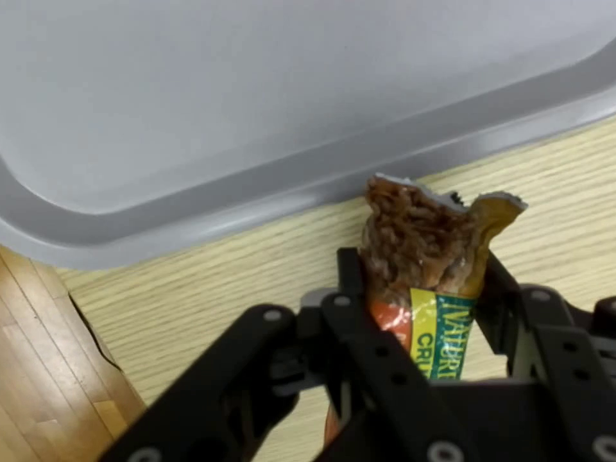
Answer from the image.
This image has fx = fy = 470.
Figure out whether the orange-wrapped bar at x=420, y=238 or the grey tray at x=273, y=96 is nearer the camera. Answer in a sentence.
Of the two, the grey tray at x=273, y=96 and the orange-wrapped bar at x=420, y=238, the one nearest the camera is the orange-wrapped bar.
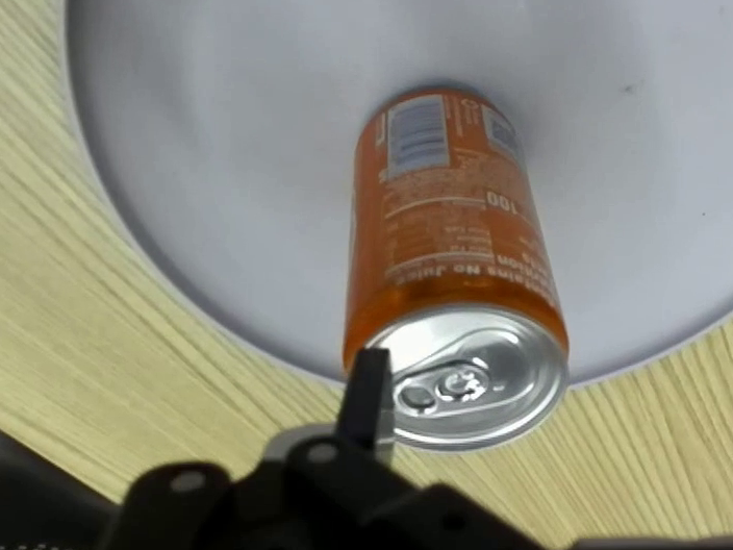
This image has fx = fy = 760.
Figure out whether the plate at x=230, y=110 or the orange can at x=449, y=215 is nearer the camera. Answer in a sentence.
Of the two, the orange can at x=449, y=215 and the plate at x=230, y=110, the one nearest the camera is the orange can.
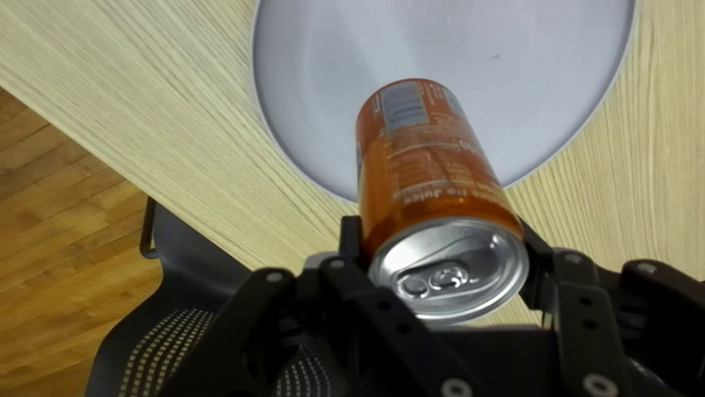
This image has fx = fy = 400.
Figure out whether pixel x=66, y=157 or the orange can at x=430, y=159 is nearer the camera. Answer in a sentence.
Of the two, the orange can at x=430, y=159 and pixel x=66, y=157, the one nearest the camera is the orange can at x=430, y=159.
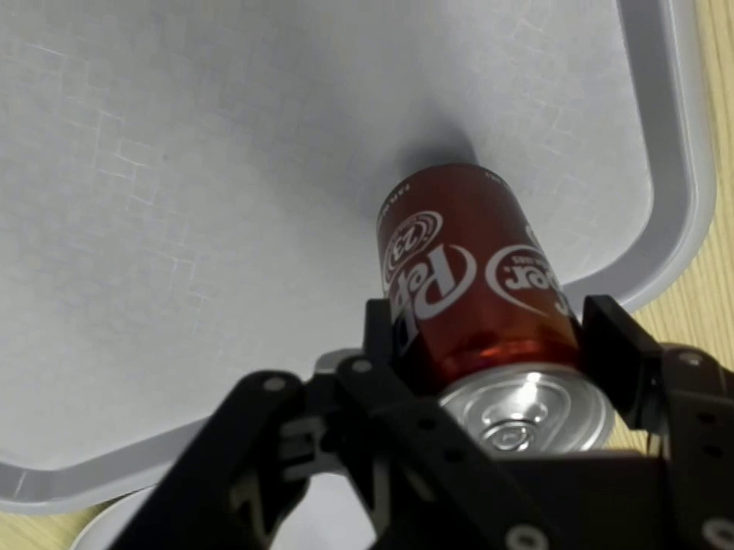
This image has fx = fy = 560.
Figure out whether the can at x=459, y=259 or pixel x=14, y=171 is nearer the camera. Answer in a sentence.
Of the two, pixel x=14, y=171 and the can at x=459, y=259, the one nearest the camera is the can at x=459, y=259.
